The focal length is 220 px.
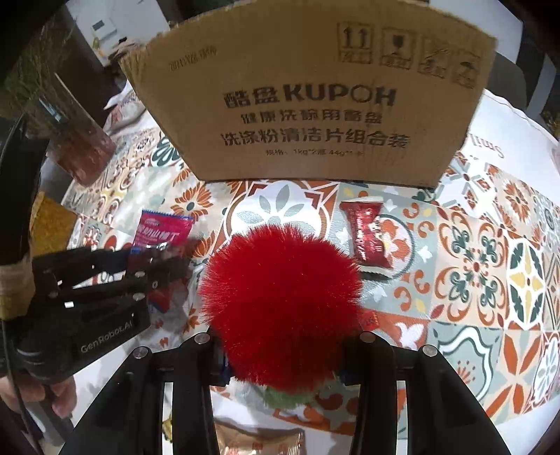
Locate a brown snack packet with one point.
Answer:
[259,441]

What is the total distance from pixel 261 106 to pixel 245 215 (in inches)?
3.85

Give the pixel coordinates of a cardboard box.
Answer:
(312, 95)

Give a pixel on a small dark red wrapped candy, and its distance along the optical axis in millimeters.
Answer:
(368, 238), 142 millimeters

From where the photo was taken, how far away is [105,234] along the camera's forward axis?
227 mm

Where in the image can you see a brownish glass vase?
[81,147]

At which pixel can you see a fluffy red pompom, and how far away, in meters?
(284, 298), 0.079 meters

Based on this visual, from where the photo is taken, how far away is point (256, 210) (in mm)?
188

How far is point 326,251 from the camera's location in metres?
0.088

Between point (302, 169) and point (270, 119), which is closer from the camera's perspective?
point (270, 119)

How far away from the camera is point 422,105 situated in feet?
0.289

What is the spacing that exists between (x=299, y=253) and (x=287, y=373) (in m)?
0.048

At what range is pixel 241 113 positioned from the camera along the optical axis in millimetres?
122

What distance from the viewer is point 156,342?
15.9 cm

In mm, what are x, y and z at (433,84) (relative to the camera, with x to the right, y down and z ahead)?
(82, -86, 72)

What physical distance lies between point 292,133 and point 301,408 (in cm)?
19.5

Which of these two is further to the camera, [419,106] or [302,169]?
[302,169]

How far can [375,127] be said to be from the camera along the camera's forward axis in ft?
0.381

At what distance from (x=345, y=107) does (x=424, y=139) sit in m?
0.060

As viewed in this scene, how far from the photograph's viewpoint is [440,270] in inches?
5.44

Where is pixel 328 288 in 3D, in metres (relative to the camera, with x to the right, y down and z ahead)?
(0.017, 0.018, 0.080)
